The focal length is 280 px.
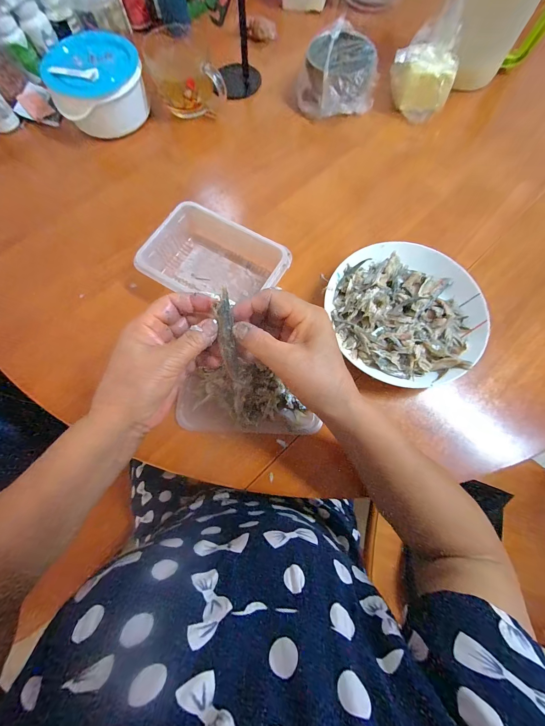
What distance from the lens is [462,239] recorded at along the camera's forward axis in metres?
0.440

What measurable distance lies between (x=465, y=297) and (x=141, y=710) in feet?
1.635

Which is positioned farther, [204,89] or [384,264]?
[204,89]

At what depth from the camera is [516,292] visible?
40.2cm

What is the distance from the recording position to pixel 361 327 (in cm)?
35.9

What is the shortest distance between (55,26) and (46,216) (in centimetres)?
42.0

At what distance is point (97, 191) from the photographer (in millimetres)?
466

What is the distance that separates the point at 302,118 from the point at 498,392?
0.583 m

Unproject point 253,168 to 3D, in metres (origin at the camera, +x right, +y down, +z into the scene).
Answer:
(-0.034, -0.346, 0.489)

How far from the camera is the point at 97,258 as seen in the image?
1.378ft

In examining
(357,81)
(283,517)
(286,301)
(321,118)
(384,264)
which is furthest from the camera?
(321,118)

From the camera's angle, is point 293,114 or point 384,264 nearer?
point 384,264

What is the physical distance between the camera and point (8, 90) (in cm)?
53.2

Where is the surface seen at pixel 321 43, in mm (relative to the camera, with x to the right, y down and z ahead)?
(85, -558, 481)

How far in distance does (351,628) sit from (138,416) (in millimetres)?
230

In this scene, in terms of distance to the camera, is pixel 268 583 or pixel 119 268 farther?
pixel 119 268

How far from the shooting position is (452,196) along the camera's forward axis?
0.466 meters

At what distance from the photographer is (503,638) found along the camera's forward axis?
0.189 meters

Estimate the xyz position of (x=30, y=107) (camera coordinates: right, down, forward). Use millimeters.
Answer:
(-461, -488, 526)

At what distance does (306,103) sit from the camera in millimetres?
517

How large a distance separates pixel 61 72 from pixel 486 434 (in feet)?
2.746

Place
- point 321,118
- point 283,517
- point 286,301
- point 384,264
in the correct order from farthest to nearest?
point 321,118
point 384,264
point 283,517
point 286,301

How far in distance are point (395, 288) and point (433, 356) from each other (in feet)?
0.341
